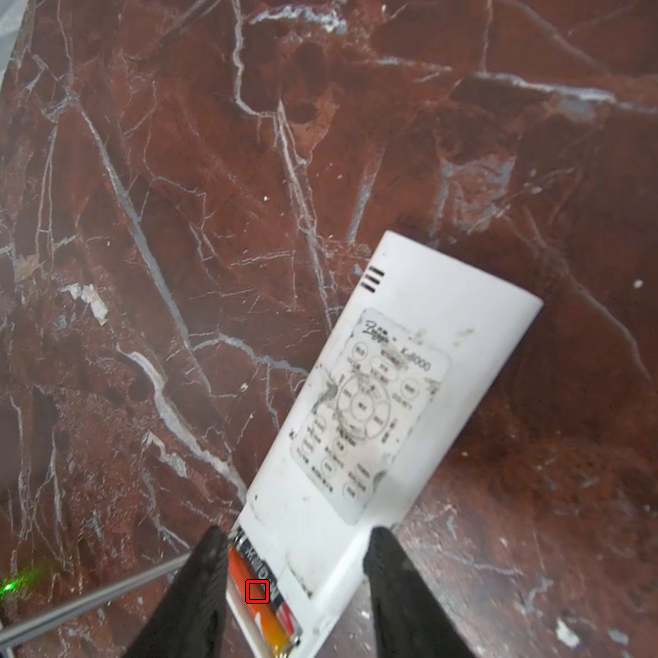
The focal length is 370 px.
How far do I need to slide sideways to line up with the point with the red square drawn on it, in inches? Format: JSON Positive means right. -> {"right_in": -0.5}
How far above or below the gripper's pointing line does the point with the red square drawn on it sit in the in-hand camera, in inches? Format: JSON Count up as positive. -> {"up_in": -2.5}
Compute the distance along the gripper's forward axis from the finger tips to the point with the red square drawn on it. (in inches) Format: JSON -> {"estimate_in": 1.0}
